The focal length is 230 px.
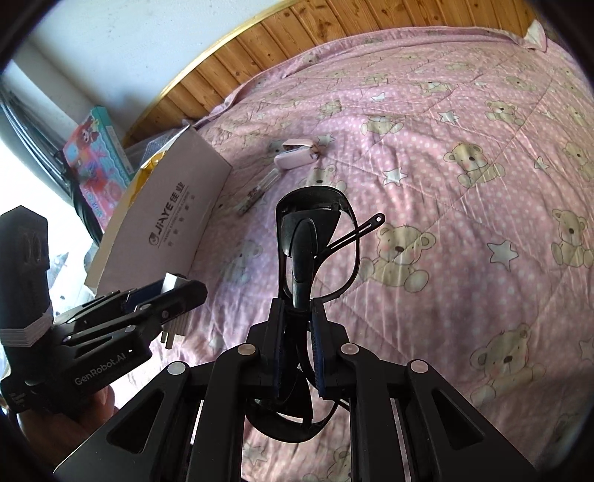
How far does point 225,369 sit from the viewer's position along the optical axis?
66mm

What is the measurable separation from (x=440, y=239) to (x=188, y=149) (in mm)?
366

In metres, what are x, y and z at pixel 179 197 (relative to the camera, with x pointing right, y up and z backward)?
(-0.172, 0.073, -0.307)

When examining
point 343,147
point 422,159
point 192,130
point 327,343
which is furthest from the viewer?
point 192,130

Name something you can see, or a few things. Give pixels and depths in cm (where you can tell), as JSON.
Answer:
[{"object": "adapter", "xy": [172, 282], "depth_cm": 15.1}, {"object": "box", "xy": [175, 226], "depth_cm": 30.0}, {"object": "folded glasses", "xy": [316, 237]}, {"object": "bottle", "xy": [256, 195], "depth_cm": 30.6}]

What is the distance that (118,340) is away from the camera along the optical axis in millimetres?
78

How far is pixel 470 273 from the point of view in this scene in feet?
0.435

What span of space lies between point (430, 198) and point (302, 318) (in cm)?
15.8

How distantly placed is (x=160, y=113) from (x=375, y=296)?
39.19 inches

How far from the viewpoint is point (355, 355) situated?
73 millimetres

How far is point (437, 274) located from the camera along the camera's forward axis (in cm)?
14.8

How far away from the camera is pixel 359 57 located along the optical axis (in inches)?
16.03

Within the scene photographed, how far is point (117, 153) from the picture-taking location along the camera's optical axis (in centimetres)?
64.4

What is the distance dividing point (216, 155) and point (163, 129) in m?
0.683

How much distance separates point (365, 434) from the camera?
0.040 m

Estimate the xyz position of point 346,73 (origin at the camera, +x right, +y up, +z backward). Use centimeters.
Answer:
(11.7, 38.2, -39.1)

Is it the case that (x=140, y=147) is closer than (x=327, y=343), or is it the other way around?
(x=327, y=343)

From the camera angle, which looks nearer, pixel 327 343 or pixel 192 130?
pixel 327 343
